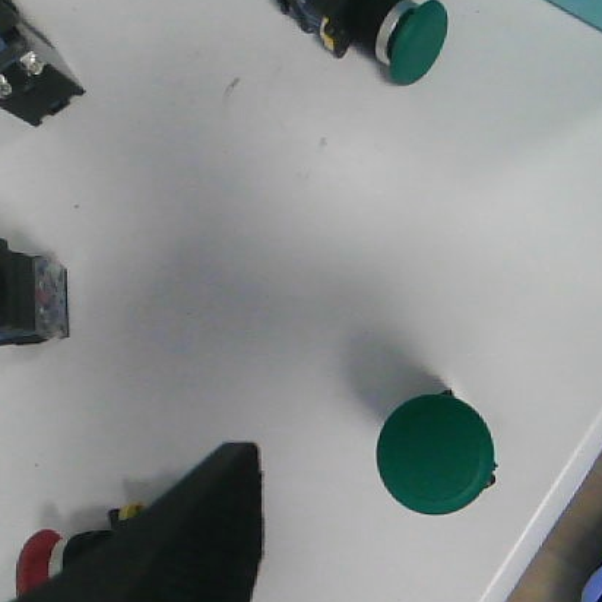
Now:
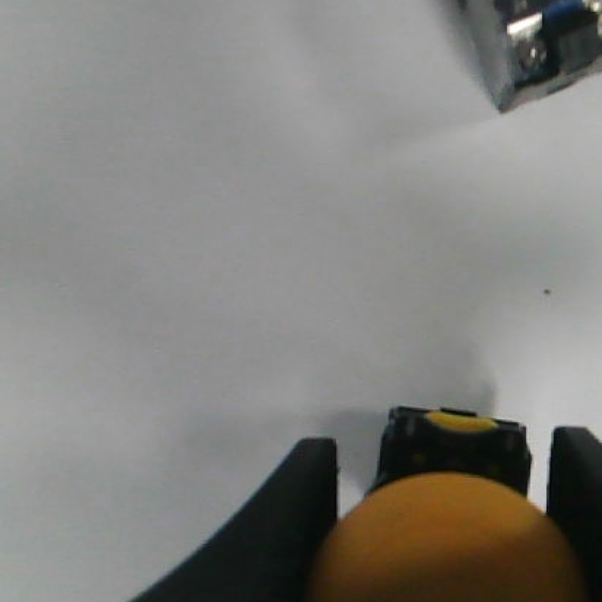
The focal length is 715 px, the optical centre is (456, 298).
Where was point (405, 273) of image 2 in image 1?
[3, 206]
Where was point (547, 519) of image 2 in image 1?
on the gripper
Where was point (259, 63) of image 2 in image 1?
out of view
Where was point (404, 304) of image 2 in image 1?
[5, 222]
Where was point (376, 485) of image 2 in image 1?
out of view
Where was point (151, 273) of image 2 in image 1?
out of view
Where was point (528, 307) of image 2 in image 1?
[74, 206]
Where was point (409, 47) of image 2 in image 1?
out of view
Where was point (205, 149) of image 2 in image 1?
out of view
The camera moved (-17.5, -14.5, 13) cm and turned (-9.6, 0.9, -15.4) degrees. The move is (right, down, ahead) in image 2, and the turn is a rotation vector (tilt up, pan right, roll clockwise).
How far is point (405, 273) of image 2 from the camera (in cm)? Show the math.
Match in image 1: (3, 206)
Lens distortion: small
Without the rotation = (3, 206) rotated by (9.6, -0.9, 15.4) degrees = (23, -48)
Parallax in x = 23 - 405 = -382 px
Pixels from centre = 23 - 456 = -433 px
Depth = (focal length · move right - pixels from centre · move ahead) / parallax = (715 · (-17.5) - (-433) · 13) / (-382) = (-12512.5 - (-5629)) / (-382) = -6883.5 / (-382) = 18.0 cm
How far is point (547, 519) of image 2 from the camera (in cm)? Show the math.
Match in image 1: it moves with the camera, so can't triangulate
Depth ≈ 10.1 cm
